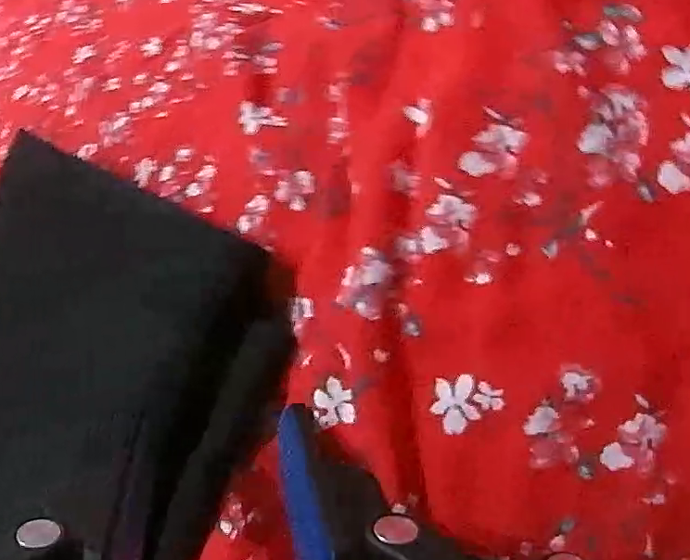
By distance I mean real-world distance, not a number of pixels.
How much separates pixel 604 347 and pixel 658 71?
1.85 inches

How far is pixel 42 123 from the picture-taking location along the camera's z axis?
229mm

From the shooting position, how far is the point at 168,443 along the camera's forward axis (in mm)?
134

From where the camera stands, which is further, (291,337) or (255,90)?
(255,90)

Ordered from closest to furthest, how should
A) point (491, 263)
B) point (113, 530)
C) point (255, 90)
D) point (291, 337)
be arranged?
point (113, 530), point (491, 263), point (291, 337), point (255, 90)

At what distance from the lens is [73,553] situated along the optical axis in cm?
6.9

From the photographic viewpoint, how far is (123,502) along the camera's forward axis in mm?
81

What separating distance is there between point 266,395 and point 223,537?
0.120ft

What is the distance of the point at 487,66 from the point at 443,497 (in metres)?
0.08

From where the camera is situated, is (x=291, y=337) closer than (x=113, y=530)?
No

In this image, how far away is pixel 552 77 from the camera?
0.311 ft

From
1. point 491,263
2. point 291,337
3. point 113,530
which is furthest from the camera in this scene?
point 291,337

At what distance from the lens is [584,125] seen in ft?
0.30

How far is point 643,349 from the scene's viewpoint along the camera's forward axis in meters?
0.09

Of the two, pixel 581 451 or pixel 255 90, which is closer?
pixel 581 451

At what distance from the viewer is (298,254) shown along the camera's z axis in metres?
0.13

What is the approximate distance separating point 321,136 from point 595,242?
7.1 centimetres

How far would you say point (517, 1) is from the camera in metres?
0.10

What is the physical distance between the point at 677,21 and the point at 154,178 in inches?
5.95

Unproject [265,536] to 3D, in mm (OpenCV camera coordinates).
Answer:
(-16, 58, 120)

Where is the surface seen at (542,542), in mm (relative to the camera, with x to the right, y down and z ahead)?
(36, 44, 87)

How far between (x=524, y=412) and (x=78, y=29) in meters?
0.25

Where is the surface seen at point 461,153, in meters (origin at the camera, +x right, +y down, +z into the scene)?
(0.022, -0.023, 0.104)
